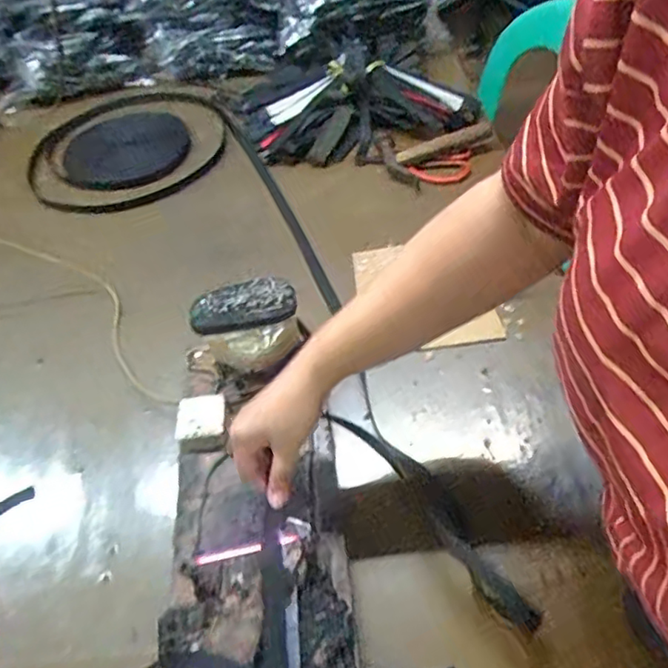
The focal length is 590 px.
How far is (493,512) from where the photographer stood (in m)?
0.541

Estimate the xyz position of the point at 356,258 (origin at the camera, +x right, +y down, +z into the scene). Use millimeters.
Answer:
(30, -99, 759)

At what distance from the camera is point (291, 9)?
39.11 inches

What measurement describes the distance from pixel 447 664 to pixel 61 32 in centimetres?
106.0

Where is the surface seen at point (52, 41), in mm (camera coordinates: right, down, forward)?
(-463, -485, 971)

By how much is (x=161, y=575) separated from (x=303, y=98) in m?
0.718

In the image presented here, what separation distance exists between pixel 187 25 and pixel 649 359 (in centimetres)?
102.8

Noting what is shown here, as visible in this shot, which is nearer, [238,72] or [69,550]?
[69,550]

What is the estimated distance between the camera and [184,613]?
1.554 feet

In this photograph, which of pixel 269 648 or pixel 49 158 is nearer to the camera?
pixel 269 648

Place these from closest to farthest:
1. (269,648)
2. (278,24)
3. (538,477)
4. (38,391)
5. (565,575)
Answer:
1. (269,648)
2. (565,575)
3. (538,477)
4. (38,391)
5. (278,24)

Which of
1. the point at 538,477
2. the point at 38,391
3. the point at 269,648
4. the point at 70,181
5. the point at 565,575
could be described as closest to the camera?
the point at 269,648

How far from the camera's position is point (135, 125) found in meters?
1.006

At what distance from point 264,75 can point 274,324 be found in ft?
2.190

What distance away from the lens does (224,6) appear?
990 millimetres

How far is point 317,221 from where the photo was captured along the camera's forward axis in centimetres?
93.6

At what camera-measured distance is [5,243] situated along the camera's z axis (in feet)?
2.394

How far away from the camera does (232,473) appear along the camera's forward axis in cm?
56.6

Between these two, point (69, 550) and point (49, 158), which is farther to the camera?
point (49, 158)

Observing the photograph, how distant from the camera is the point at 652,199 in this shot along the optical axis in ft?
0.717

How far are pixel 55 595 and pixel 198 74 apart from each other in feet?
2.910

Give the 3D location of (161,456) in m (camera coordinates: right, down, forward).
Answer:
(-0.176, 0.124, 0.617)

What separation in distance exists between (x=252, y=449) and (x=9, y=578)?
0.262 meters
